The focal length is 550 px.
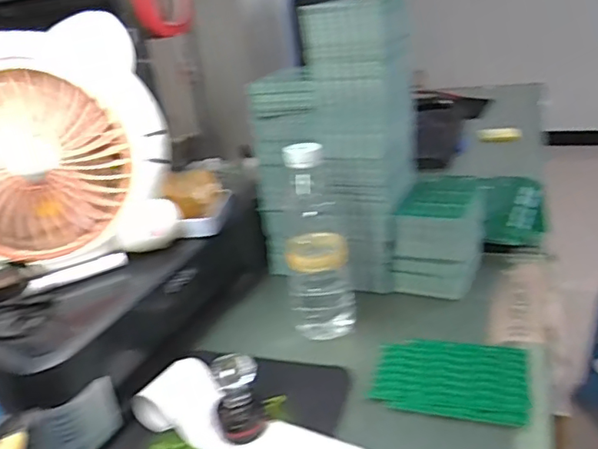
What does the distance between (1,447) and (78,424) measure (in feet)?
0.505

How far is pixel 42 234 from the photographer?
55.5 centimetres

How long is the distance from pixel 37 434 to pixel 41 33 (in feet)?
1.224

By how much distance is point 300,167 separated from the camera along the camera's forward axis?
0.579 metres

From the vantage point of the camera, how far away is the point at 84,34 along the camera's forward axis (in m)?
0.553

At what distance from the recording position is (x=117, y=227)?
0.592m

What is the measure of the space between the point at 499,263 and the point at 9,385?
598mm

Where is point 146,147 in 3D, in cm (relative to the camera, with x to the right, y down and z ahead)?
(-16.4, -8.3, 59.0)

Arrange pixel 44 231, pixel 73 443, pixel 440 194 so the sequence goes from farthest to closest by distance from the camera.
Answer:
pixel 440 194
pixel 44 231
pixel 73 443

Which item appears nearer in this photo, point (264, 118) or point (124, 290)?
point (124, 290)

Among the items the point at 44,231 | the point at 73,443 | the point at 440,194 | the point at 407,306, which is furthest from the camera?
the point at 407,306

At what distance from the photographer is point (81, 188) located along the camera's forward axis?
564 mm

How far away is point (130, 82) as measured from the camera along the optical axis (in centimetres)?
57.8

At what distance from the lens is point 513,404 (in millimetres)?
510

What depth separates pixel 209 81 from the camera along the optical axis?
188.7 cm

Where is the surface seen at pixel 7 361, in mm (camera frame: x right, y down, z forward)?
(-245, 115, 462)

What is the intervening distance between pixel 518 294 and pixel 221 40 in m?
1.465

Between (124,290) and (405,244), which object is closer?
(124,290)

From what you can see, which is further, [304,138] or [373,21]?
[304,138]

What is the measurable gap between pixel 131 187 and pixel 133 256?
0.076 meters

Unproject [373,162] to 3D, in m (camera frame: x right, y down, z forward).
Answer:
(0.088, -0.074, 0.656)

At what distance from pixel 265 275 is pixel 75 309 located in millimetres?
313

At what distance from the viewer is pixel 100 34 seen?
0.559m
